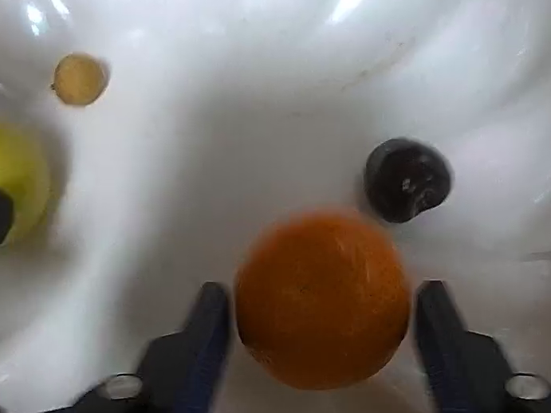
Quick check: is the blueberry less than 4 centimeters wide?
yep
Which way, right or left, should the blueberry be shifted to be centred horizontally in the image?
left
